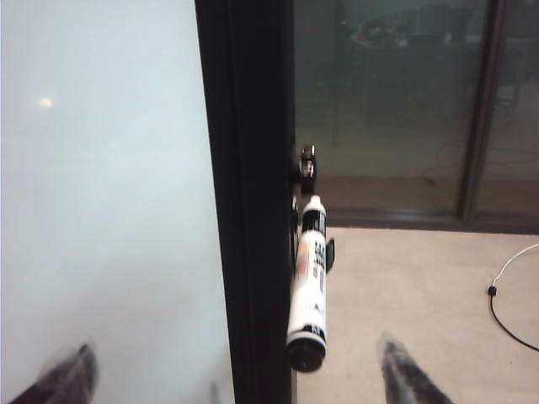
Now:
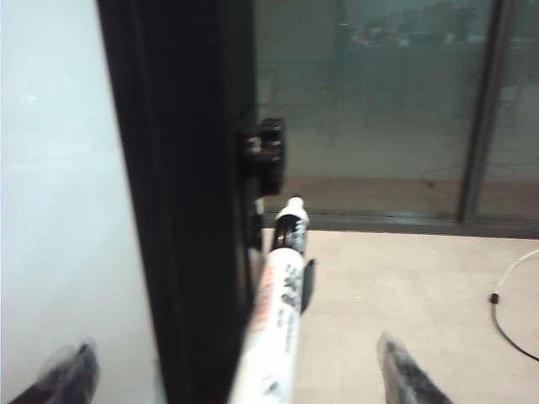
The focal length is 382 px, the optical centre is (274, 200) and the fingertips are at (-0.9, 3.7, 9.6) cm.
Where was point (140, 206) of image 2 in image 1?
[224, 204]
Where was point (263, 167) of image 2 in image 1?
[304, 180]
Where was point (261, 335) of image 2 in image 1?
[304, 282]
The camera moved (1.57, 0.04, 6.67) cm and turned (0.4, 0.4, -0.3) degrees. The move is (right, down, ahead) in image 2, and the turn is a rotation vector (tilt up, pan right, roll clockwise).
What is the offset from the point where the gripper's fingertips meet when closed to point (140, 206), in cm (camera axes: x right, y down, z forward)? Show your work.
Match in image 1: (224, 204)
Lens distortion: small
Without the rotation = (224, 204) rotated by (-0.4, -0.4, 0.3) degrees = (221, 206)
Parallax in x = 221 - 140 = 81 px
Pixels from centre = 221 - 274 = -53 px
Depth = (focal length * move right - pixels from centre * move ahead) / parallax = (382 * 1.57 - (-53) * 6.67) / 81 = (599.74 - (-353.51)) / 81 = 953.25 / 81 = 11.8 cm
Right of the camera = (x - centre x) * depth / focal length = (140 - 274) * 11.8 / 382 = -4.1 cm
Down from the camera = (y - centre y) * depth / focal length = (206 - 200) * 11.8 / 382 = 0.2 cm
From the fingertips = (right, down, depth) - fingertips = (-4.1, 0.2, 11.8) - (-0.9, 3.7, 9.6) = (-3.2, -3.5, 2.2) cm
Between the fingers? no
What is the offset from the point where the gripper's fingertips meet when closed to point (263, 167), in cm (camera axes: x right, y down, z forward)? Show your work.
Match in image 1: (304, 180)
Lens distortion: small
Without the rotation = (304, 180) rotated by (-0.4, -0.4, 0.3) degrees = (301, 183)
Parallax in x = 301 - 263 = 38 px
Pixels from centre = 301 - 274 = 27 px
Depth = (focal length * move right - pixels from centre * move ahead) / parallax = (382 * 1.57 - 27 * 6.67) / 38 = (599.74 - 180.09) / 38 = 419.65 / 38 = 11.0 cm
Right of the camera = (x - centre x) * depth / focal length = (263 - 274) * 11.0 / 382 = -0.3 cm
Down from the camera = (y - centre y) * depth / focal length = (167 - 200) * 11.0 / 382 = -1.0 cm
From the fingertips = (right, down, depth) - fingertips = (-0.3, -1.0, 11.0) - (-0.9, 3.7, 9.6) = (0.6, -4.7, 1.4) cm
Between the fingers? no
